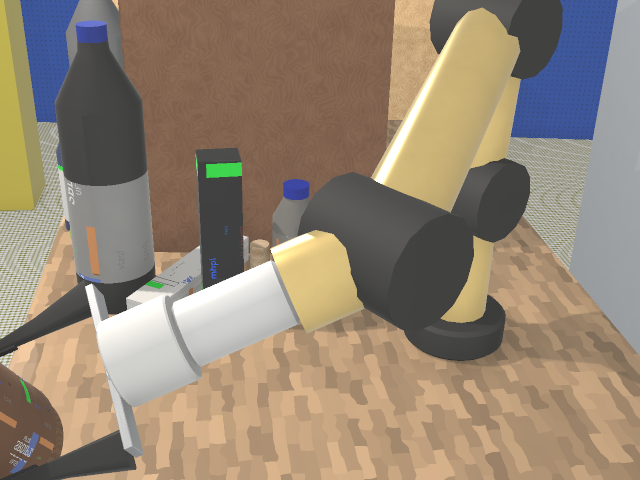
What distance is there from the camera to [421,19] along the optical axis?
1.527 meters

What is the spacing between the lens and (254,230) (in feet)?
3.384

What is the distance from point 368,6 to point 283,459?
1.650 feet

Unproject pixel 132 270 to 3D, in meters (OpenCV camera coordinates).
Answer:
(-0.206, 0.033, 0.893)

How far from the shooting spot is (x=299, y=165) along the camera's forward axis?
0.993 meters

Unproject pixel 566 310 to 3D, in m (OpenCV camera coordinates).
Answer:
(0.284, 0.081, 0.937)

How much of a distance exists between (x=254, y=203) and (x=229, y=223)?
0.168 metres

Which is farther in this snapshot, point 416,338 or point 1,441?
point 416,338

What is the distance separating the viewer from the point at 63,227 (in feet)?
3.615

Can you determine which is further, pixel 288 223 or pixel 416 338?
pixel 288 223

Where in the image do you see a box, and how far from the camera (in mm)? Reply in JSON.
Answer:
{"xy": [220, 214], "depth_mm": 843}

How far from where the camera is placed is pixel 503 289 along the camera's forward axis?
0.977 meters

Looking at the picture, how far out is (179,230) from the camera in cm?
103.0

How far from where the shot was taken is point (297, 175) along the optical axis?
39.32 inches

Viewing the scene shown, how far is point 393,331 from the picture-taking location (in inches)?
35.00

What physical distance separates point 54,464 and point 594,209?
2287 millimetres

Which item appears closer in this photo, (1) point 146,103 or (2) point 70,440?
(2) point 70,440

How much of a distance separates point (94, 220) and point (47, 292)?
0.146 meters
